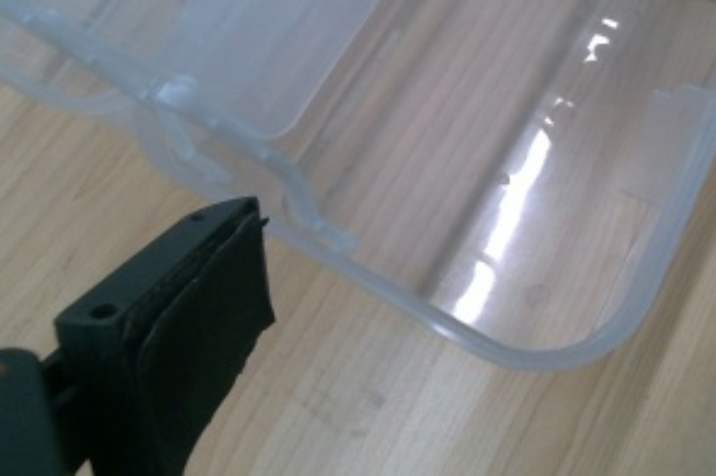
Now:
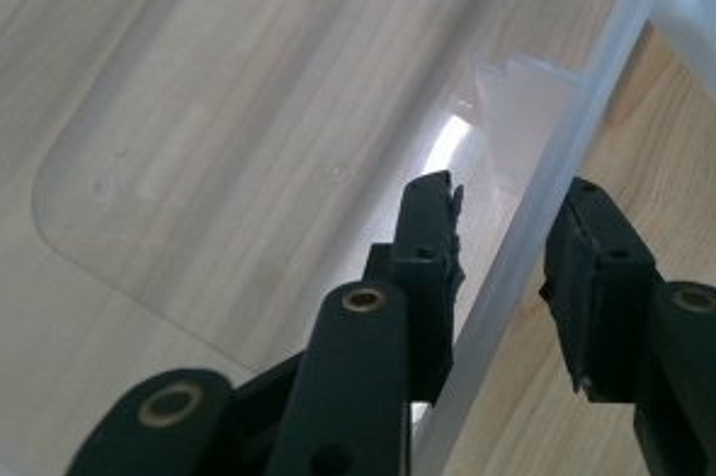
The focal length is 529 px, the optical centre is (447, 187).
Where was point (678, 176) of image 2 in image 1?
out of view
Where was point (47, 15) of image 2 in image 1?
[296, 60]
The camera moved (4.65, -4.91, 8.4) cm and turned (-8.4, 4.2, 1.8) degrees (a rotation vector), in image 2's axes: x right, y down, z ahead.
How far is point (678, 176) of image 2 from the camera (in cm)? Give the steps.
Same point in image 1: out of view, so can't triangulate
Depth by eye ≈ 17.2 cm
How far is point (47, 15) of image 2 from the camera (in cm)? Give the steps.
Same point in image 1: (296, 60)
Lens distortion: small
With the camera's turn undone = (296, 60) rotated by (8.4, -4.2, -1.8) degrees = (239, -24)
Disparity in x = 239 − 47 = 192 px
Pixels from centre = 239 − 447 = -208 px
Depth = (focal length × move right − pixels from centre × move ahead) ÷ disparity = (529 × 4.65 − (-208) × 8.4) ÷ 192 = (2459.85 − (-1747.2)) ÷ 192 = 4207.05 ÷ 192 = 21.9 cm
